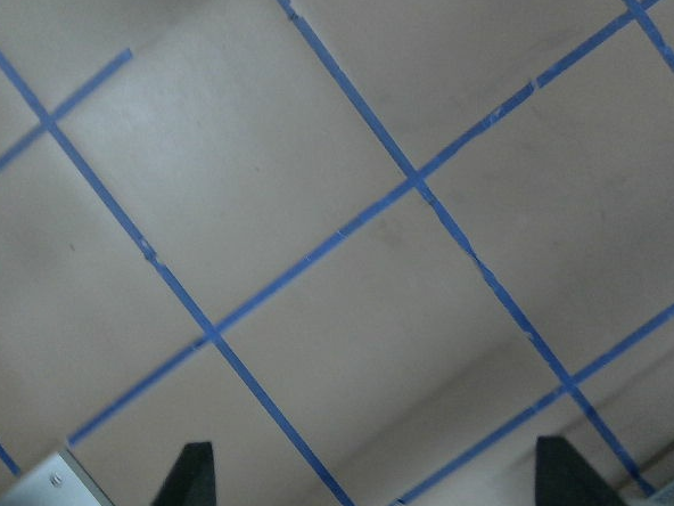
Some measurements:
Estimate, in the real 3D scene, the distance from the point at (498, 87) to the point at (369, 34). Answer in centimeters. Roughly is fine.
12 cm
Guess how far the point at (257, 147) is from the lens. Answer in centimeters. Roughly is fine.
48 cm
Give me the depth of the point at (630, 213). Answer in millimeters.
469 mm
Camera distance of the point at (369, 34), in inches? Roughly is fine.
18 in
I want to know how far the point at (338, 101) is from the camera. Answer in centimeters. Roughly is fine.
47 cm
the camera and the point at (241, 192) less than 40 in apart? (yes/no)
yes
